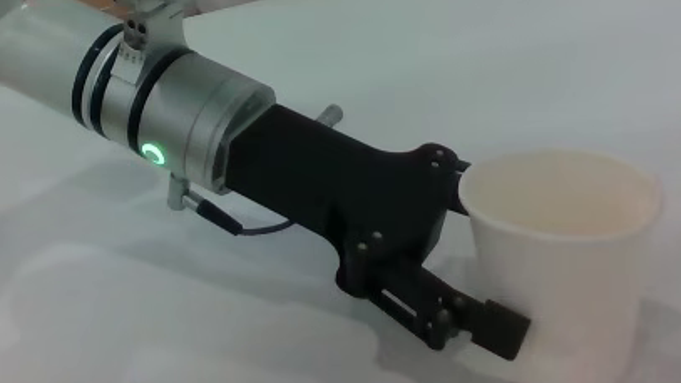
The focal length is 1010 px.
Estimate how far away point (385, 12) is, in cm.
87.2
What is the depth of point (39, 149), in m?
0.708
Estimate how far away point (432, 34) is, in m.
0.812
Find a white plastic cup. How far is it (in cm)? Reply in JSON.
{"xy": [563, 218], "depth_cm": 44.6}
